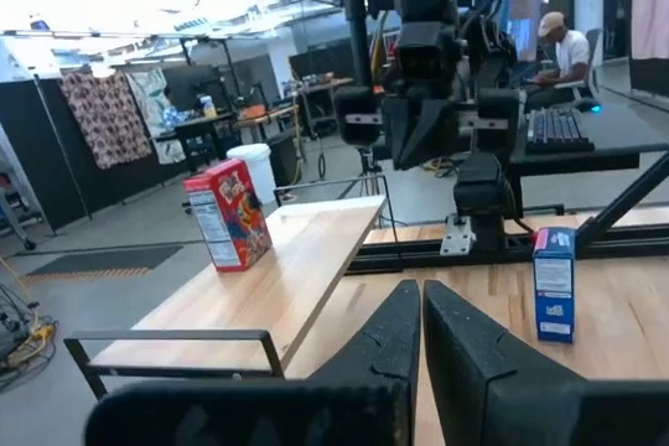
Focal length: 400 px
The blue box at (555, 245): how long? close to 5.3 in
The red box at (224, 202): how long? close to 4.9 in
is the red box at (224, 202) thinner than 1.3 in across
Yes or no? no
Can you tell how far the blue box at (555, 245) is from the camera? Maybe 17.8 in.
